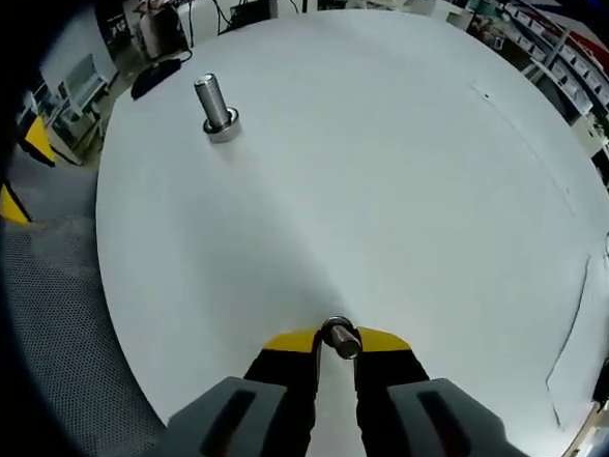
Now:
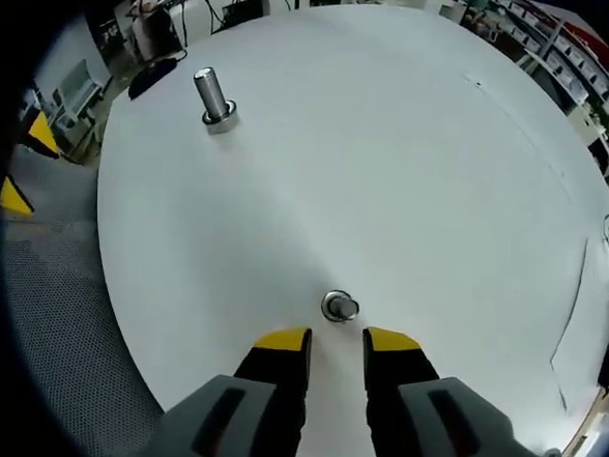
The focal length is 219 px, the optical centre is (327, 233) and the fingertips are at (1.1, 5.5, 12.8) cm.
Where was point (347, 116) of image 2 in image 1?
[353, 127]
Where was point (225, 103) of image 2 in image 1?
[227, 111]
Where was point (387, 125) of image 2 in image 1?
[393, 138]
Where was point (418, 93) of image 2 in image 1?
[425, 104]
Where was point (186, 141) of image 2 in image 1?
[188, 146]
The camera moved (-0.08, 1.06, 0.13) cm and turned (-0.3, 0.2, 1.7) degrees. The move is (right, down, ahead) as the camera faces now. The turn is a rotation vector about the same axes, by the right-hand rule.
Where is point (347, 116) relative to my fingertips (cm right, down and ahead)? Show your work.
Match in image 1: (353, 127)
Lens distortion: too large to triangulate
Estimated depth ≈ 19.1 cm
Right of the camera ≈ 1.9 cm
Down from the camera ≈ -11.4 cm
From the fingertips = (right, down, depth) - fingertips = (1.9, -11.4, 19.1) - (1.1, 5.5, 12.8) = (0.8, -16.9, 6.3) cm
Between the fingers? no
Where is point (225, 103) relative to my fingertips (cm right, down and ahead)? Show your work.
Match in image 1: (227, 111)
Lens distortion: too large to triangulate
Estimated depth ≈ 16.1 cm
Right of the camera ≈ -9.6 cm
Down from the camera ≈ -12.1 cm
From the fingertips = (right, down, depth) - fingertips = (-9.6, -12.1, 16.1) - (1.1, 5.5, 12.8) = (-10.7, -17.6, 3.3) cm
Between the fingers? no
